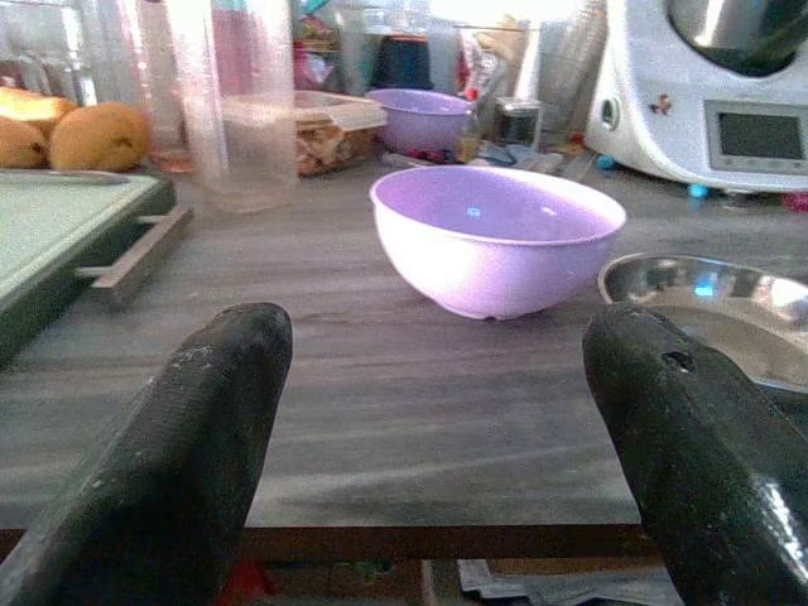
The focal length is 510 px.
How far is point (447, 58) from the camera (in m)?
0.680
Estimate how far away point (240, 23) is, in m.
0.345
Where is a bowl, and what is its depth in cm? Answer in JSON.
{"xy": [498, 243], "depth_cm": 21.5}
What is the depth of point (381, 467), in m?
0.182
